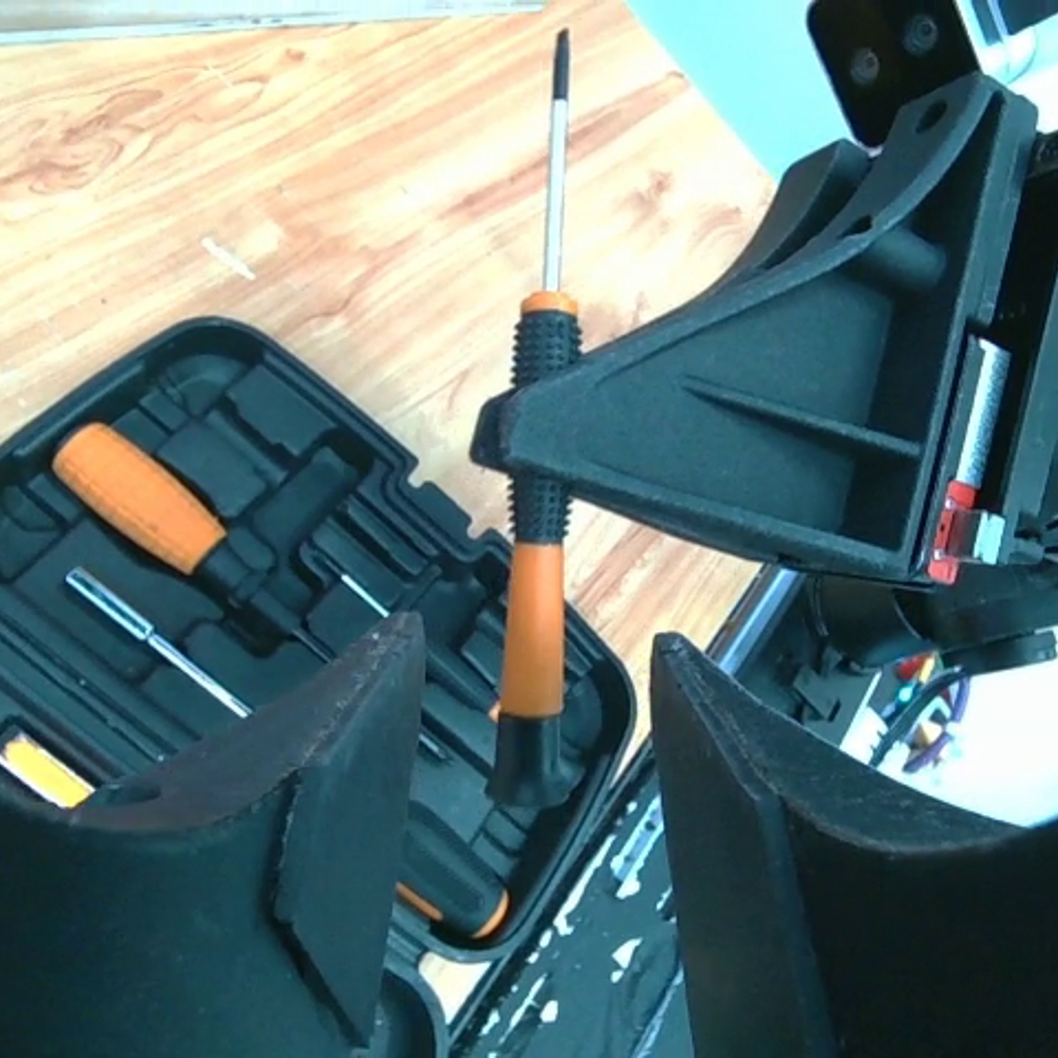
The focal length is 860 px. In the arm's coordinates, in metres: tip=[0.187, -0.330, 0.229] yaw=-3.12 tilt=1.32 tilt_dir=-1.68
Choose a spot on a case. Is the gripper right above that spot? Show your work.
Case: at (7, 474)
Going straight down, the gripper lands at: (520, 651)
Offset right in the picture ≈ -0.111 m
Offset up in the picture ≈ 0.091 m
Picture right, in the arm's axes = (cos(yaw), sin(yaw)) = (cos(-3.12), sin(-3.12)) = (-1.000, -0.022)
Picture up, in the arm's axes = (-sin(yaw), cos(yaw)) = (0.022, -1.000)
Move = offset right × picture right + offset up × picture up = -0.111 × (-1.000, -0.022) + 0.091 × (0.022, -1.000) = (0.113, -0.089) m
New position = tip + move = (0.187, -0.330) + (0.113, -0.089) = (0.300, -0.419) m
Distance to move = √(0.113² + (-0.089)²) = 0.144 m
Lined up (within 0.02 m)? 0.144 ≥ 0.02, so no
